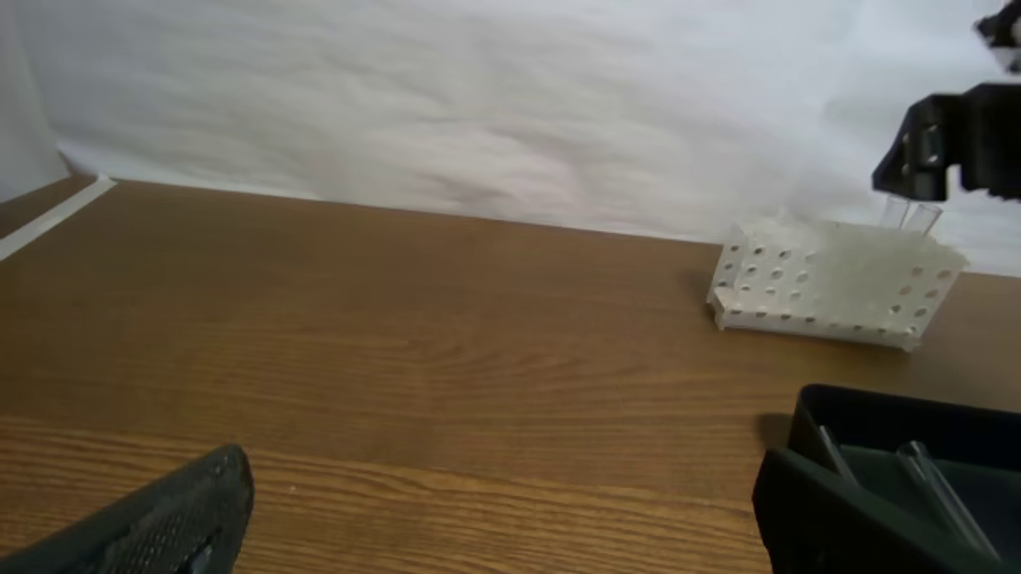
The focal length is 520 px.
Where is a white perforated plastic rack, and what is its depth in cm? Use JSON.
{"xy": [827, 279], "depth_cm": 44.4}
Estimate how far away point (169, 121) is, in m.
0.595
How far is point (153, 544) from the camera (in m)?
0.074
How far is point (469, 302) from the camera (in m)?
0.466
